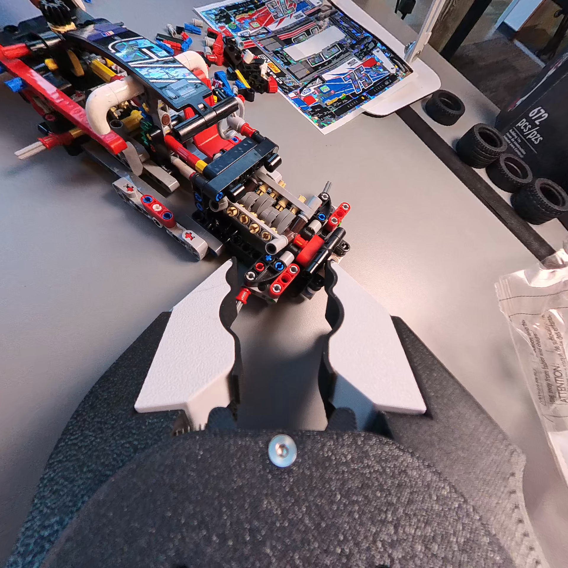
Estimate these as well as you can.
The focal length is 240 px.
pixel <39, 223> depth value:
14.6 centimetres
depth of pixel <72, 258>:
14.2 centimetres
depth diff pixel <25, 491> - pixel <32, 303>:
-2.6 centimetres
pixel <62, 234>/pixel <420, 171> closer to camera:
Pixel <62, 234>
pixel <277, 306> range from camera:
15.9 centimetres
